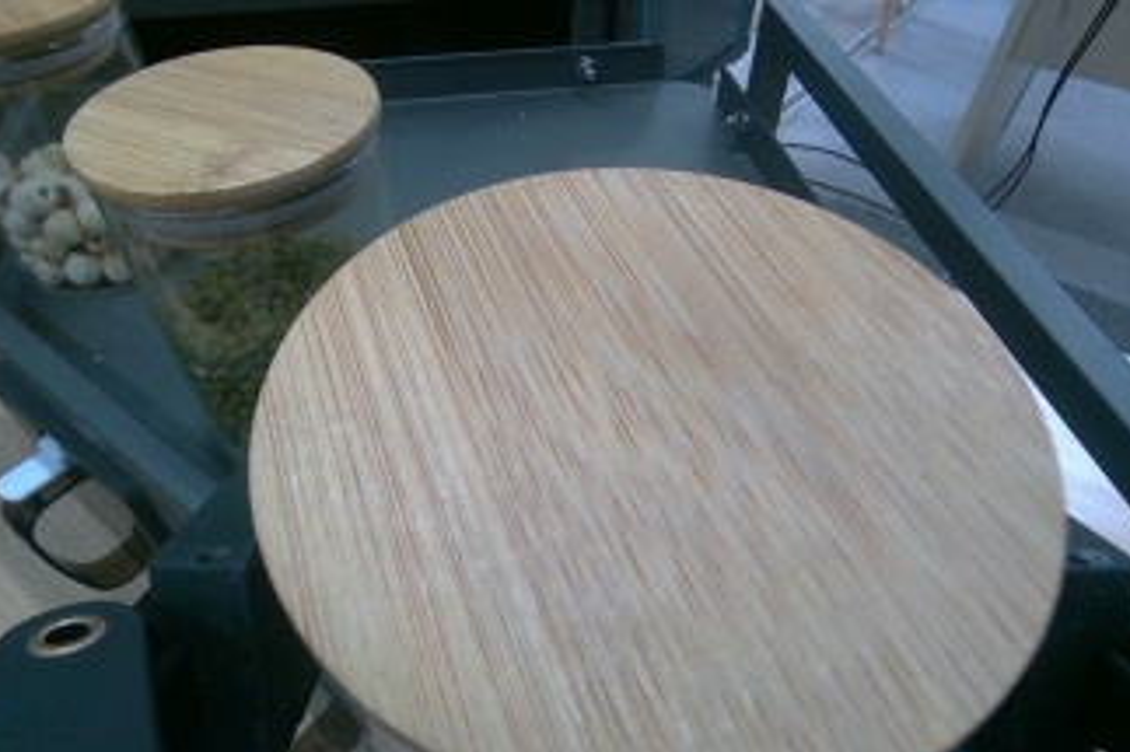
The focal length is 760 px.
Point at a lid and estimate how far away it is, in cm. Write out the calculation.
Pixel: (655, 473)
Edge pixels: (253, 498), (1061, 498)
Span in the image = 1061 - 253 = 808 px
Actual span ~ 7.2 cm
Distance = focal length * actual span / span in the image = 760 * 7.2 / 808 = 6.8 cm
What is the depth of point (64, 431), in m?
0.220
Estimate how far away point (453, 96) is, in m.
0.335
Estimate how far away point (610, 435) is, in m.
0.071
